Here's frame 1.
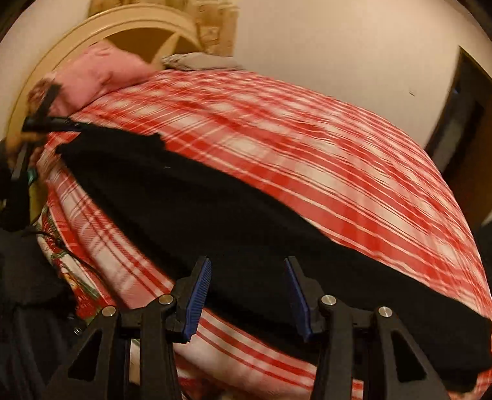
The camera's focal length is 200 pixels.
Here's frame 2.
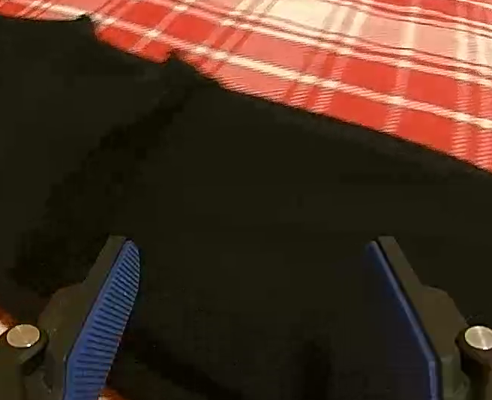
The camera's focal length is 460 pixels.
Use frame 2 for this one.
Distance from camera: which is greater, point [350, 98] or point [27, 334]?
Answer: point [350, 98]
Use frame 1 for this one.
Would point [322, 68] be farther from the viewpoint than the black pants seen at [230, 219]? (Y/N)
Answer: Y
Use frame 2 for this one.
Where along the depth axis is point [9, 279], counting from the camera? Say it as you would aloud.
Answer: eighteen centimetres
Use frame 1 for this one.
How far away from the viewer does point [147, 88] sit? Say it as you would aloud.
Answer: sixty-eight centimetres
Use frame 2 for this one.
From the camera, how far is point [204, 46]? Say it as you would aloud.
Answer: twenty-nine centimetres
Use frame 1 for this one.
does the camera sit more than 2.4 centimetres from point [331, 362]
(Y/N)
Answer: Y
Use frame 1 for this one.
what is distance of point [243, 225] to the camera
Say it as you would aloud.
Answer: twenty-three centimetres
